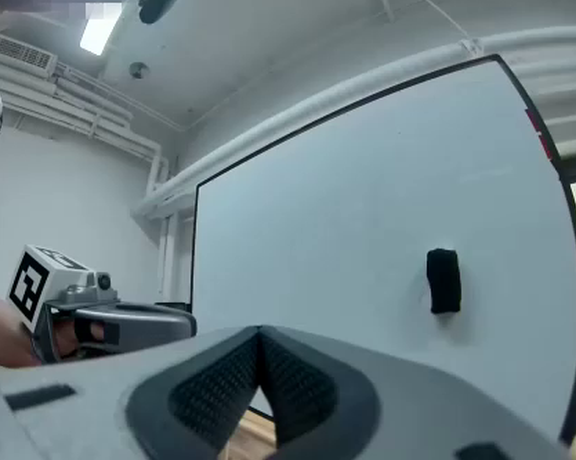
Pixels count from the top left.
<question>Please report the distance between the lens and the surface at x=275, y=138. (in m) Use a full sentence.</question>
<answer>The distance from the camera to the surface at x=275, y=138 is 1.091m.</answer>
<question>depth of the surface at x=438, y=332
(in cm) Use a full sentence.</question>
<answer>The camera sees the surface at x=438, y=332 at a depth of 35.3cm.</answer>
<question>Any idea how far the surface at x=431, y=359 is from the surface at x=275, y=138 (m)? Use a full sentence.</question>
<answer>The straight-line distance between the surface at x=431, y=359 and the surface at x=275, y=138 is 1.128m.</answer>
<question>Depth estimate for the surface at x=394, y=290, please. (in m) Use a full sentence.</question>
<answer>In this image, the depth of the surface at x=394, y=290 is roughly 0.423m.</answer>
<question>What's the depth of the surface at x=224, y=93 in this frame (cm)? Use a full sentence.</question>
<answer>The surface at x=224, y=93 appears at a camera distance of 197.7cm.</answer>
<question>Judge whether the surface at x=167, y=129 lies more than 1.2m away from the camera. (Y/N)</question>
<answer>Y.</answer>
